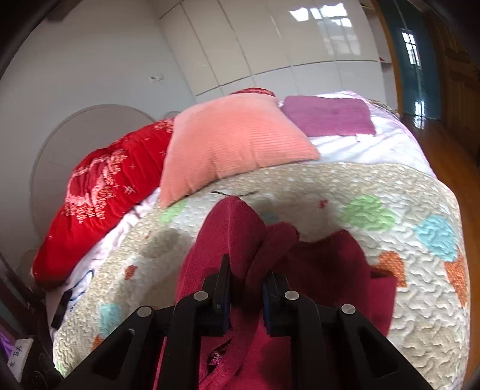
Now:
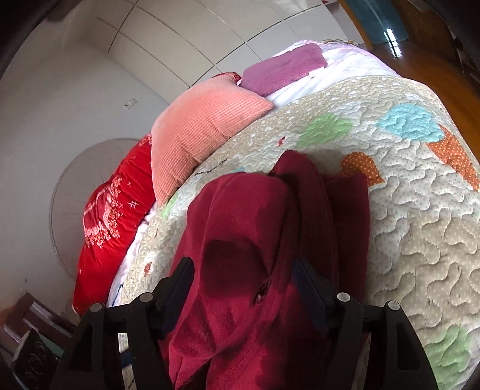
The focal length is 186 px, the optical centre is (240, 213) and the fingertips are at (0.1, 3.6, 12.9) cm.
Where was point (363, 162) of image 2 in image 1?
[396, 264]
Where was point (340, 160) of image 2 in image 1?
[378, 254]
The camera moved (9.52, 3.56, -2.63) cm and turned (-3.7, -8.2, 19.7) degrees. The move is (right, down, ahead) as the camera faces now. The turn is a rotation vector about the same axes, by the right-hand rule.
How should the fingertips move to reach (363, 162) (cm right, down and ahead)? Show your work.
Match in image 1: (396, 264)
Lens distortion: too large to triangulate
Depth ≈ 16.4 cm
Right of the camera ≈ 13.3 cm
Down from the camera ≈ -5.5 cm
From the fingertips = (right, down, depth) − fingertips = (13.3, -5.5, 16.4) − (0.1, 3.6, 12.9) = (13.2, -9.1, 3.5) cm
Would closing now pinch that exact spot? no
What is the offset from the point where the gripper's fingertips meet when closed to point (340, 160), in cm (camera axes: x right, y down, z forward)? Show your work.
Match in image 1: (378, 254)
Lens distortion: too large to triangulate
Depth ≈ 18.8 cm
Right of the camera ≈ 11.6 cm
Down from the camera ≈ -6.1 cm
From the fingertips = (right, down, depth) − fingertips = (11.6, -6.1, 18.8) − (0.1, 3.6, 12.9) = (11.5, -9.7, 5.9) cm
Would closing now pinch that exact spot? no
